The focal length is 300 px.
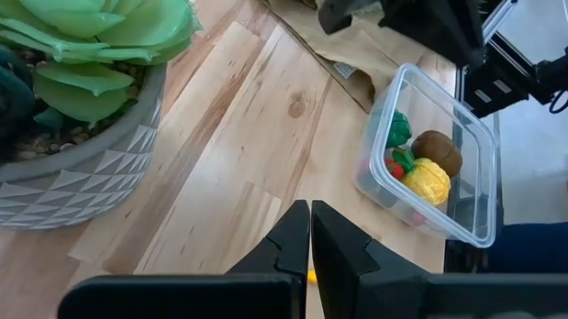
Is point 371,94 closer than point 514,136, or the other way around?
point 371,94

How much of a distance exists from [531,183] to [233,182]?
2927 mm

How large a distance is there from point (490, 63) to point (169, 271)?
73.3cm

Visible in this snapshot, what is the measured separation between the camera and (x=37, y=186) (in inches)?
4.55

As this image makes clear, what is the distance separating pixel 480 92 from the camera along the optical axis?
69.0 centimetres

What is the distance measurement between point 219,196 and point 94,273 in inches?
4.17

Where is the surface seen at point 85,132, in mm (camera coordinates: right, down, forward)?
(-78, -11, 118)

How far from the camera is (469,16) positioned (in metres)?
0.227

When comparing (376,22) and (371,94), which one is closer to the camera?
(371,94)

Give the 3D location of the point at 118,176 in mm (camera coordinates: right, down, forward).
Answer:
(-88, 9, 159)

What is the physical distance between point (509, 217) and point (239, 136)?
7.979 feet

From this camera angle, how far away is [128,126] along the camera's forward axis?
0.125 m

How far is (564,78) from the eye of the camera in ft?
2.044

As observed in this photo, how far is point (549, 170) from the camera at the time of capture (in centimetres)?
257.1

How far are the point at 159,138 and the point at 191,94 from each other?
0.056m

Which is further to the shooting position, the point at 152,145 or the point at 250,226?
the point at 250,226

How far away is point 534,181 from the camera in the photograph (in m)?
2.390

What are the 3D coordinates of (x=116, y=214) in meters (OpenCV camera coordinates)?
(-0.126, 0.041, 0.224)

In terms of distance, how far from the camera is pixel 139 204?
23.3 centimetres

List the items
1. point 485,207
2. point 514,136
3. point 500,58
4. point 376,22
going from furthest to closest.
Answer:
point 514,136 > point 500,58 > point 376,22 > point 485,207

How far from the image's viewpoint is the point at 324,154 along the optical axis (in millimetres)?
334

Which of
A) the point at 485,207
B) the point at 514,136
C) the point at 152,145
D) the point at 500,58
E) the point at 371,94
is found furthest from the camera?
the point at 514,136

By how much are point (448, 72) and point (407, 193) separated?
0.361m
